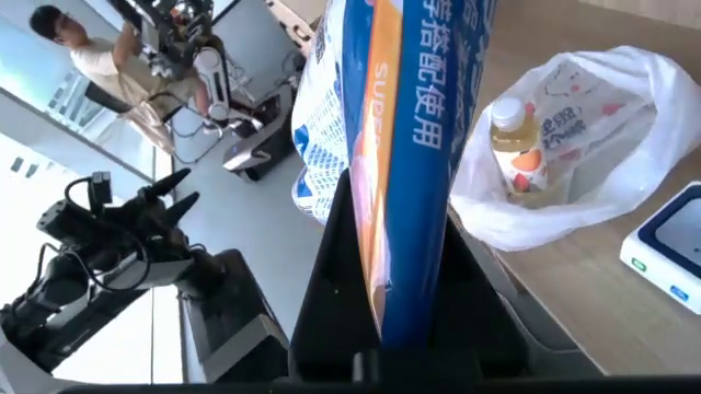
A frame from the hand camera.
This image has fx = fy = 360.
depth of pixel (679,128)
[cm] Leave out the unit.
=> 42.9
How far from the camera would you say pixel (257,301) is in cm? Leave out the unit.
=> 61.1
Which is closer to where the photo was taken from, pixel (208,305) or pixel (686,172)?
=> pixel (686,172)
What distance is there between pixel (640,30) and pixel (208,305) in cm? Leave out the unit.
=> 88.9
